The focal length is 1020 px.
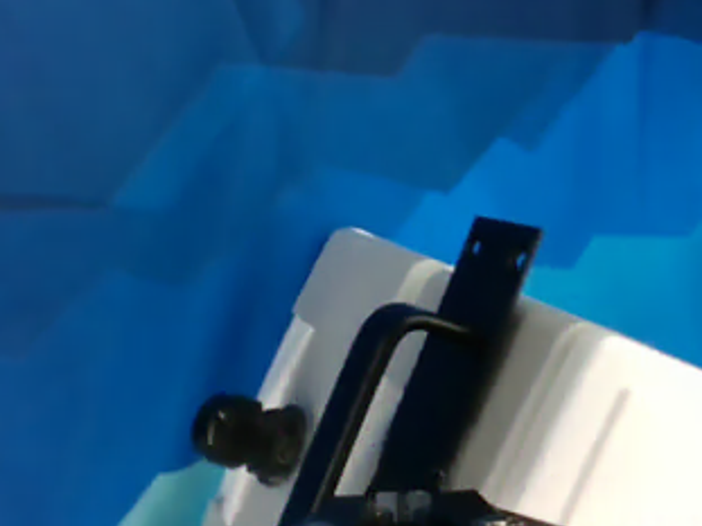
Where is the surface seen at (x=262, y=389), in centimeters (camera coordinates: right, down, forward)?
(-3.7, 5.3, 43.4)

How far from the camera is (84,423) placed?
41.4cm

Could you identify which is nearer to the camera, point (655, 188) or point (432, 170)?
point (432, 170)

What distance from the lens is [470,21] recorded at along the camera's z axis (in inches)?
17.29

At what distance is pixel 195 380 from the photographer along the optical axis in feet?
1.40

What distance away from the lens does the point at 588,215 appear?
1.567 feet

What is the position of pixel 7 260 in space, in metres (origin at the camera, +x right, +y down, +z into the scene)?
(-0.128, -0.001, 0.393)

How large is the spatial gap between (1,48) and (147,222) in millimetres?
83

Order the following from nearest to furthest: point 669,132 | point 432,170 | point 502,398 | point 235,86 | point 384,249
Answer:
point 502,398, point 384,249, point 235,86, point 432,170, point 669,132

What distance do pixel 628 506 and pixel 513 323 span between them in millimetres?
57

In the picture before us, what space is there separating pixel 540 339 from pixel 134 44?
0.21 meters

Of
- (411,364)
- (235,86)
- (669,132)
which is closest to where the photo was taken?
(411,364)

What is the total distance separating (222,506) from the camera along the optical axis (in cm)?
42.4

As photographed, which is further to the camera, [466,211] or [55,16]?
[466,211]

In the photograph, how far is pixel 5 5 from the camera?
37.6 centimetres

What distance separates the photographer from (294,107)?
1.376ft

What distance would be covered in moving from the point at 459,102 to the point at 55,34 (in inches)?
6.63

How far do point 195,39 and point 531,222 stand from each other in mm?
173

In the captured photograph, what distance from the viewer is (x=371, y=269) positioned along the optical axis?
380 mm

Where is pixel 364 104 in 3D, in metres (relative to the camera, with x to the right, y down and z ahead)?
(0.006, -0.067, 0.430)

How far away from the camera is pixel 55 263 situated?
1.308 feet

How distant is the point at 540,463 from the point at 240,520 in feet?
0.57

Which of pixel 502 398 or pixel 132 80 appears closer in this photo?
pixel 502 398
